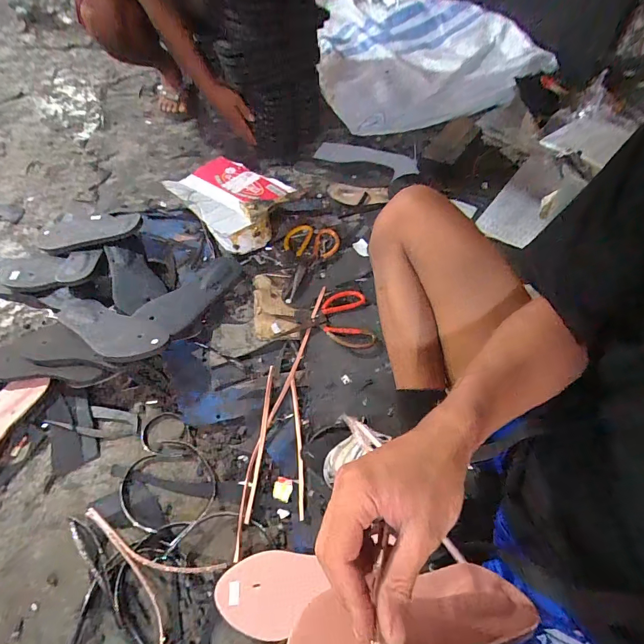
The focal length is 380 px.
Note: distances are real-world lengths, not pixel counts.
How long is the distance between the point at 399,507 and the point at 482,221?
803mm

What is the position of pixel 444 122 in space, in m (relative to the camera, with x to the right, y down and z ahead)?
(0.353, -0.577, 1.104)

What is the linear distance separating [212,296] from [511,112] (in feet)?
3.186

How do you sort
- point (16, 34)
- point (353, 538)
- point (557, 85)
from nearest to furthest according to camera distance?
point (353, 538), point (557, 85), point (16, 34)

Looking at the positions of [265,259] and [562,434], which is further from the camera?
[265,259]

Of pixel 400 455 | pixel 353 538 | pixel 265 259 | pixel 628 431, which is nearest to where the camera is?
pixel 353 538

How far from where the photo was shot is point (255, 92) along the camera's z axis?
1014mm

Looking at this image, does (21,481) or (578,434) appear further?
(21,481)

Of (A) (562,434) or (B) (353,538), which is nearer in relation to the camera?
(B) (353,538)

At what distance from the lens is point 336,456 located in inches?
20.46

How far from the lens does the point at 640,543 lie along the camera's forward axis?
304 millimetres

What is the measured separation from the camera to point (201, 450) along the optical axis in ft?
2.001

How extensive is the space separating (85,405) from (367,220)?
2.235 feet

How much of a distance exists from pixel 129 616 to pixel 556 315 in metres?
0.616

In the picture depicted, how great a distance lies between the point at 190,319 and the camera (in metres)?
0.735

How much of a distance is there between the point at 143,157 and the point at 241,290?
53.0 centimetres

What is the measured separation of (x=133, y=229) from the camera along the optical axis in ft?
2.685

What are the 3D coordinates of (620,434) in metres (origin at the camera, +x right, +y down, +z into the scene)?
(0.261, 0.098, 0.334)

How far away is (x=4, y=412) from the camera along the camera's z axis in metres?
0.615

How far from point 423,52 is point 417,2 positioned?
10.02 inches

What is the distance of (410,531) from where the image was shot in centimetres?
23.6

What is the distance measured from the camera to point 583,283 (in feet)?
1.141

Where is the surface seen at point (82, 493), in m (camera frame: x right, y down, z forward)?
(-0.356, 0.255, 0.569)
